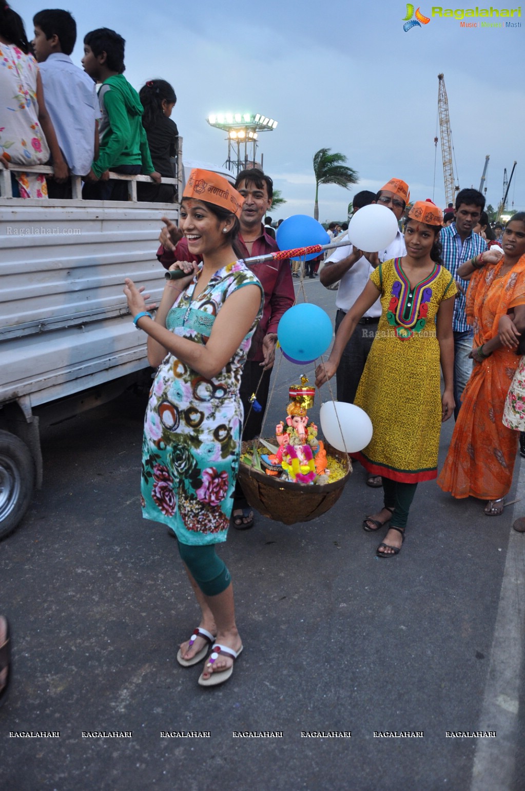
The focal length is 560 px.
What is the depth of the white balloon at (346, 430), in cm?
300.2
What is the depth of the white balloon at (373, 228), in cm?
308.2
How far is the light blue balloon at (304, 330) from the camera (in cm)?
281.6
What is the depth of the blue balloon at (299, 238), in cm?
308.8
